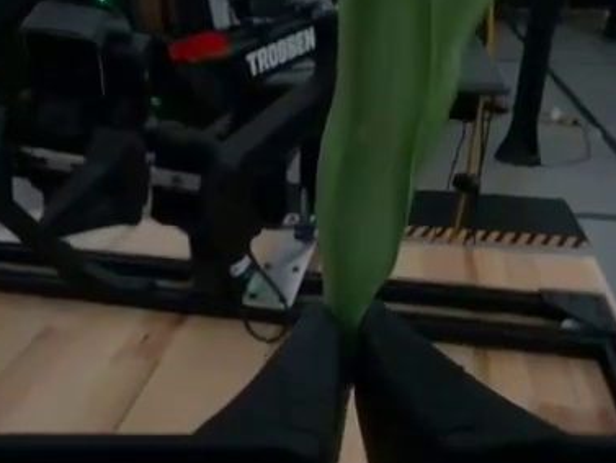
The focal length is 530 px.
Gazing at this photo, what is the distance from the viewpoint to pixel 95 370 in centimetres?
46.5

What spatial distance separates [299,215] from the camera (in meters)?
0.655

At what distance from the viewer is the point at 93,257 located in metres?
0.594

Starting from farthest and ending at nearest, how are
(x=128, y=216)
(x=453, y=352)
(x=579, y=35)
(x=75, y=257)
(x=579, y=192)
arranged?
(x=579, y=35) > (x=579, y=192) > (x=75, y=257) > (x=453, y=352) > (x=128, y=216)

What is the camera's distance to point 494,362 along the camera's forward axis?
467 mm

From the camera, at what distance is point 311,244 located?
607mm

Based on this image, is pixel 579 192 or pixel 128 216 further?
pixel 579 192

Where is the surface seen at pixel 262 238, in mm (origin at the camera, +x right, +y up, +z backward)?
(-55, -8, -630)

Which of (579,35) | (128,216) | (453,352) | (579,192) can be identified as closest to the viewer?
(128,216)

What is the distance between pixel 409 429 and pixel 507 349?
1.484 feet

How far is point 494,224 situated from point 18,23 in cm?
230.7

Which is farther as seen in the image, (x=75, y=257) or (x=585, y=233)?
(x=585, y=233)

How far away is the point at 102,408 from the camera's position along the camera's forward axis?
0.426m

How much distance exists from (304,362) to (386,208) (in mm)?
37

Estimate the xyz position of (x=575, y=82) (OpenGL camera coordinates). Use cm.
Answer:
(217.3, 120.7, -433.7)

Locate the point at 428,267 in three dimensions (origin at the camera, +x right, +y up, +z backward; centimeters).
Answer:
(13.3, -4.0, -58.9)

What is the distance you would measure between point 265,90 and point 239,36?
0.184 ft

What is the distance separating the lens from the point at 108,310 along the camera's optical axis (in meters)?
0.541

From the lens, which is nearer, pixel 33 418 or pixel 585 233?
pixel 33 418

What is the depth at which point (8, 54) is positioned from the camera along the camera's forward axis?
31.5cm

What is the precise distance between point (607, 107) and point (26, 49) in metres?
4.250

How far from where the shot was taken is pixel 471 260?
0.598m

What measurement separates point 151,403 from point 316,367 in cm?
39.8
